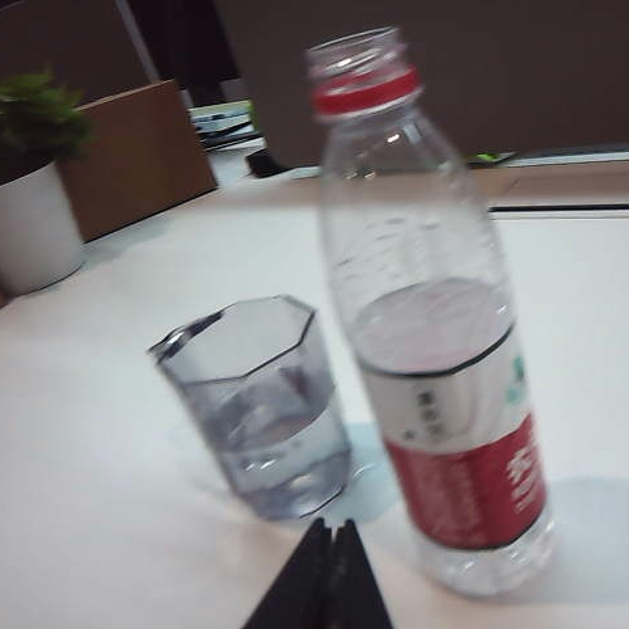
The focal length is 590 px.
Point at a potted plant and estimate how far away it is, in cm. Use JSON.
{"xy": [24, 123], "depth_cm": 75.3}
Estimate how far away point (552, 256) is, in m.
0.521
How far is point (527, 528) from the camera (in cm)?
24.3
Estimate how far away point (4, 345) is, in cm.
64.5
